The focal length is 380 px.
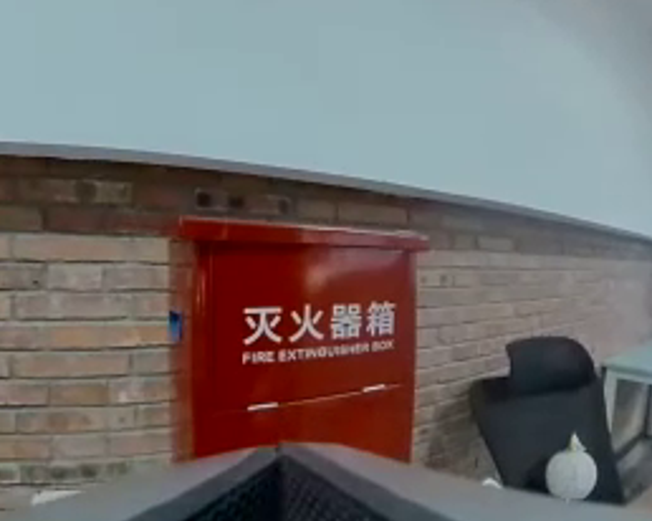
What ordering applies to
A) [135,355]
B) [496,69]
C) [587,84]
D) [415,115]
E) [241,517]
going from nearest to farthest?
[241,517], [135,355], [415,115], [496,69], [587,84]

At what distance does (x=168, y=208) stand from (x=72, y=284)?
25.5 centimetres

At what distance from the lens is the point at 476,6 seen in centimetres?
113.4

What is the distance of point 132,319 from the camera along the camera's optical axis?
709mm

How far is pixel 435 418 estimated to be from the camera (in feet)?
3.775

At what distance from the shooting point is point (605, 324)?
1.863 metres

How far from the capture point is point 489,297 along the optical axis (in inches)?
50.76

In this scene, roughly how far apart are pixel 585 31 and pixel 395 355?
215.5 cm

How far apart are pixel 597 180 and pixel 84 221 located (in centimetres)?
193.6

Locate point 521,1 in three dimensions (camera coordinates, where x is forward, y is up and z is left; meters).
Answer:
(1.315, 1.049, -0.830)

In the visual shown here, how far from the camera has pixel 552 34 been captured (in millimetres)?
1421

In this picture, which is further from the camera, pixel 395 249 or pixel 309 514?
pixel 395 249

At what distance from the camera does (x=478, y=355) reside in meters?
1.259

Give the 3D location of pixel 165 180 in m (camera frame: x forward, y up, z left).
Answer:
(0.750, 0.173, 0.340)

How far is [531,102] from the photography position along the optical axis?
4.124ft

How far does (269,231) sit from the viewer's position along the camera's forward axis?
1.405 feet

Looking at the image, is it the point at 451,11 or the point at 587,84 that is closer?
the point at 451,11

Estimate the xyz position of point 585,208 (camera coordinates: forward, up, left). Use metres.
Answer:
(1.439, 0.211, -1.078)

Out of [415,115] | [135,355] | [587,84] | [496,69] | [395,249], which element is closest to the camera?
[395,249]

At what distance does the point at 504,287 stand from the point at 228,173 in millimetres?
1054

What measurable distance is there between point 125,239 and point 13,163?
280mm

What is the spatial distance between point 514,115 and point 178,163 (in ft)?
3.583

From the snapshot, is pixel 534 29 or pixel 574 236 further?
pixel 574 236
